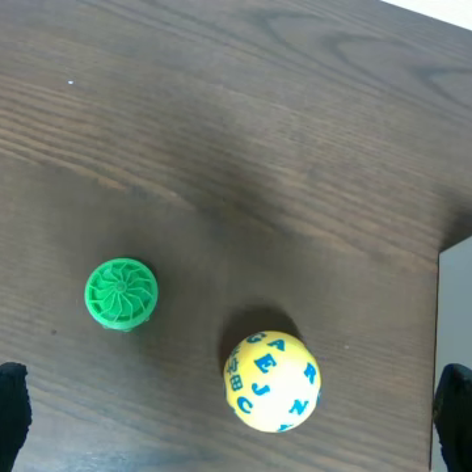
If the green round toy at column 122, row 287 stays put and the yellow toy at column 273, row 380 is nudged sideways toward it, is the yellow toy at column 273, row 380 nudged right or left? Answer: Left
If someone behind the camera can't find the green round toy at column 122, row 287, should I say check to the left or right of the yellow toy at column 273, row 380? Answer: Left
